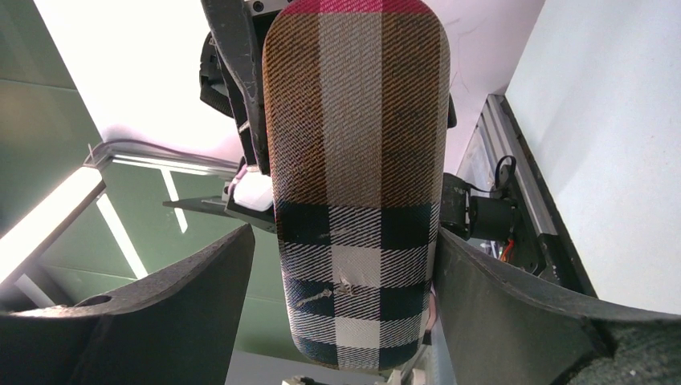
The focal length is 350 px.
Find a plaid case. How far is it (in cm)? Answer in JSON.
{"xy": [356, 59], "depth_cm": 10.5}
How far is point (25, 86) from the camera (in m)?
1.185
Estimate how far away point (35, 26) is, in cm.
103.6
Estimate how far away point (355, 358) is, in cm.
14.0
